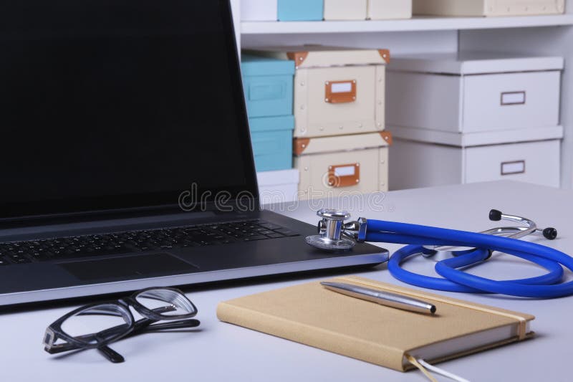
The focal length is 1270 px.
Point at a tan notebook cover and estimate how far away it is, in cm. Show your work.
Pixel: (367, 321)
Edges: (217, 310), (531, 332)
Apparent size = sqrt((531 - 217)^2 + (332 - 310)^2) = 315 px
Actual size ≈ 24.9 cm
Distance from the camera = focal length * actual size / apparent size = 1270 * 24.9 / 315 = 100.4 cm
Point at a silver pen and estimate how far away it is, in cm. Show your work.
Pixel: (382, 297)
Edges: (320, 283), (435, 310)
Apparent size = sqrt((435 - 320)^2 + (310 - 283)^2) = 118 px
Actual size ≈ 9.7 cm
Distance from the camera = focal length * actual size / apparent size = 1270 * 9.7 / 118 = 104.4 cm
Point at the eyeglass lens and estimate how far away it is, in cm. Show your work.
Pixel: (97, 324)
Edges: (61, 328), (129, 320)
Apparent size = sqrt((129 - 61)^2 + (328 - 320)^2) = 68 px
Actual size ≈ 5.5 cm
Distance from the camera = focal length * actual size / apparent size = 1270 * 5.5 / 68 = 102.7 cm
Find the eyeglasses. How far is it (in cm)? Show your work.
Pixel: (119, 322)
Edges: (44, 340), (191, 303)
Apparent size = sqrt((191 - 44)^2 + (340 - 303)^2) = 152 px
Actual size ≈ 12.2 cm
Distance from the camera = focal length * actual size / apparent size = 1270 * 12.2 / 152 = 101.9 cm
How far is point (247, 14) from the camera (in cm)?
247.4
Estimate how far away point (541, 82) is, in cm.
298.6
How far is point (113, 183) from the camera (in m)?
1.347
